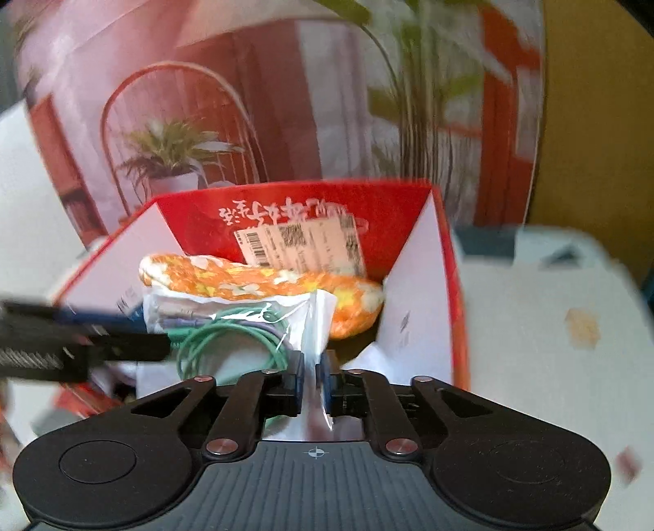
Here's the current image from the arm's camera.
camera-to-point at 472,129 distance	16.3 inches.
depth at the orange roll at 262,282	11.6 inches.
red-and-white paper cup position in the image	No red-and-white paper cup visible.
